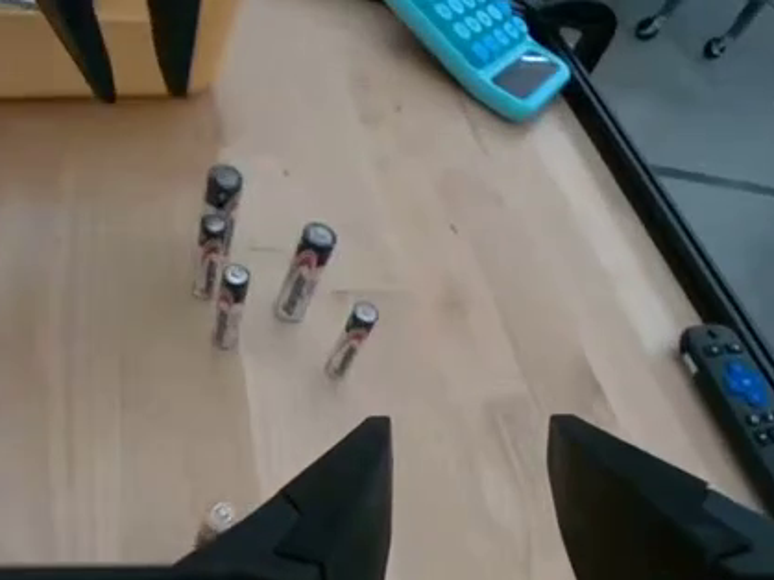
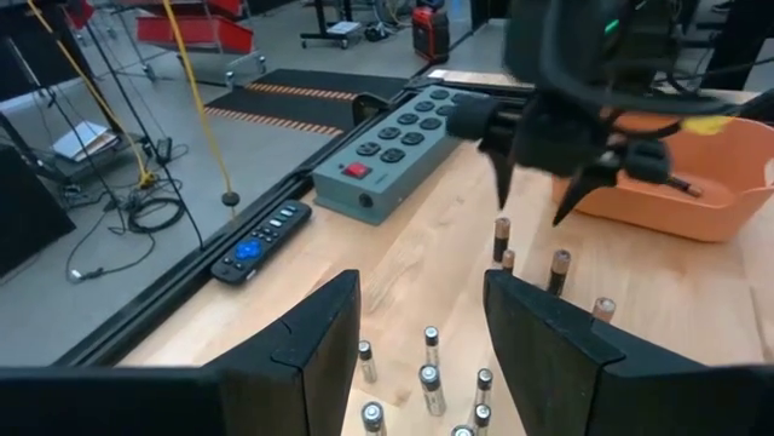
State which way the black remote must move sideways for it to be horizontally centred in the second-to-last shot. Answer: left
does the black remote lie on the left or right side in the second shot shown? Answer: left
